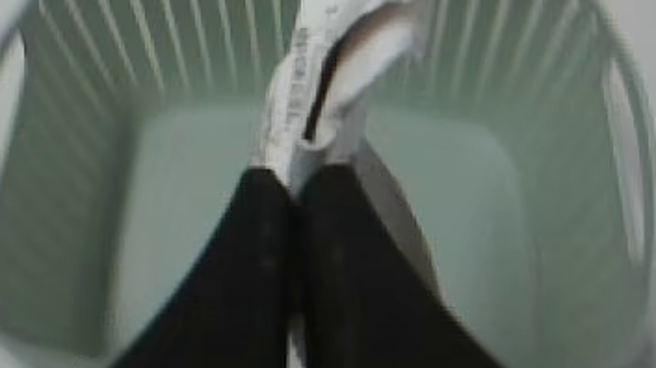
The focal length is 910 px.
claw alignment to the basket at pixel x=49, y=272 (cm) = left by 8 and down by 12
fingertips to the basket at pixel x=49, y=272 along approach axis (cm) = 15
